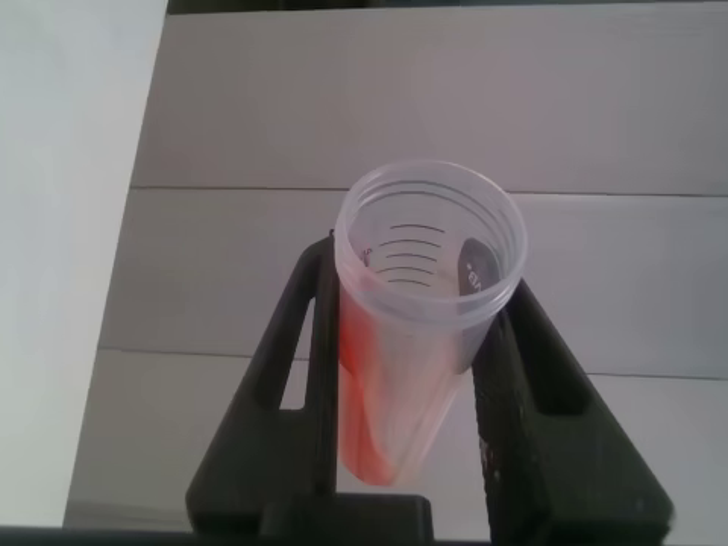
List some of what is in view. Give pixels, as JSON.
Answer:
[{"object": "tube", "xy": [408, 304]}]

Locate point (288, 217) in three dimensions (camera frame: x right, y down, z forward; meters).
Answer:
(-0.170, -0.125, 1.118)

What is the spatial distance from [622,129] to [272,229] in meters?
0.813

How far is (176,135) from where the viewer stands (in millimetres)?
1162

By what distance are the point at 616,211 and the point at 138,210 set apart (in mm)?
1099

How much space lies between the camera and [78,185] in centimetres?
31.7

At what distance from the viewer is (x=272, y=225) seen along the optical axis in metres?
1.117

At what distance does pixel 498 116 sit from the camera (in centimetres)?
111.1

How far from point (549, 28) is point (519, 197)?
378 mm

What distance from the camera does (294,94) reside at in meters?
1.140

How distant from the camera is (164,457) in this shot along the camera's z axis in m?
0.846

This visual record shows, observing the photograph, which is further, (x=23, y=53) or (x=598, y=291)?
(x=598, y=291)

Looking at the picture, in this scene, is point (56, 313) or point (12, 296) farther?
point (56, 313)

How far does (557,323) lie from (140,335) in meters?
0.911

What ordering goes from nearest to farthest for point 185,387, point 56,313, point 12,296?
point 12,296, point 56,313, point 185,387

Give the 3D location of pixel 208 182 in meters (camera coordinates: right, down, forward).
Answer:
(-0.367, -0.213, 1.159)

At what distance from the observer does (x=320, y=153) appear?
44.83 inches

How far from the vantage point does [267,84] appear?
1.143 meters
